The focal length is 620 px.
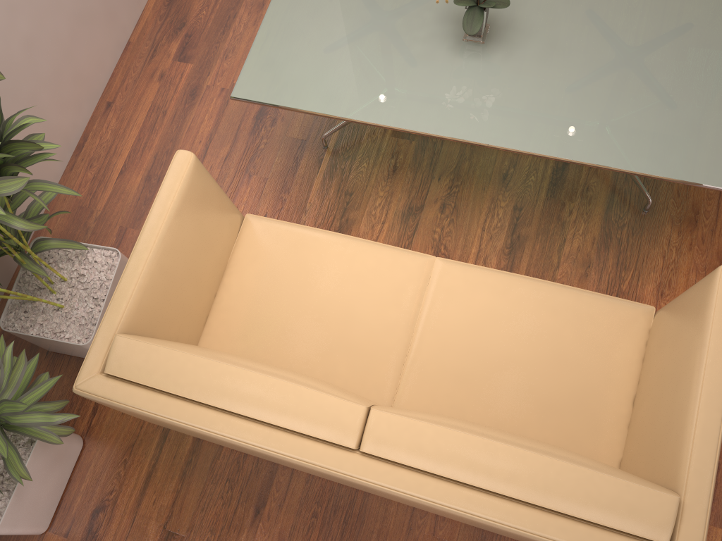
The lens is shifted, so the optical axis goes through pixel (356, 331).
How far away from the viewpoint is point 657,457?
5.66 ft

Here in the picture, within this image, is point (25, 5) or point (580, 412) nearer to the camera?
point (580, 412)

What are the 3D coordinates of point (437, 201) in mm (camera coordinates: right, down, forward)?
(361, -575, 2772)

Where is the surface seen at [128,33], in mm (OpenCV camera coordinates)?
(-1206, -1578, 3298)

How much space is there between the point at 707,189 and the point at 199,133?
2321 millimetres

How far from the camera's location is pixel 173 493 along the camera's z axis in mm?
2530

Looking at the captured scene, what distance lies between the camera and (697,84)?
2149mm

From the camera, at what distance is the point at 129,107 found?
10.4 ft

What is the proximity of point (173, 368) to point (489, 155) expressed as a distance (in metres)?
1.77

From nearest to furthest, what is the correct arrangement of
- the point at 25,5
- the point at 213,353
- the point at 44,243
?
the point at 213,353 < the point at 44,243 < the point at 25,5

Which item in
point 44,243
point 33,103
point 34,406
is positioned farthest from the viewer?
point 33,103

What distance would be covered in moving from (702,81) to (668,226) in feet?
2.05

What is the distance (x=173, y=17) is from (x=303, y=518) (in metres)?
2.67

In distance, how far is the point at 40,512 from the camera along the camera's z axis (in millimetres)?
2472

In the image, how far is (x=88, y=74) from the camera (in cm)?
309

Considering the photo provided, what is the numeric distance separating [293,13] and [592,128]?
4.12 feet

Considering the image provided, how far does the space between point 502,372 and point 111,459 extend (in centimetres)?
166

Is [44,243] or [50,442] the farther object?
[44,243]

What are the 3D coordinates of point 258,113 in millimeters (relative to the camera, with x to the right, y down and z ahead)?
(-480, -1069, 3051)

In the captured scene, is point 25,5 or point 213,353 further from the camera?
point 25,5

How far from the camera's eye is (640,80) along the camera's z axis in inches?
86.0

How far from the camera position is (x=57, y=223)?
9.87 ft

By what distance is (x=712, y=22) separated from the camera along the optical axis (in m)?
2.22
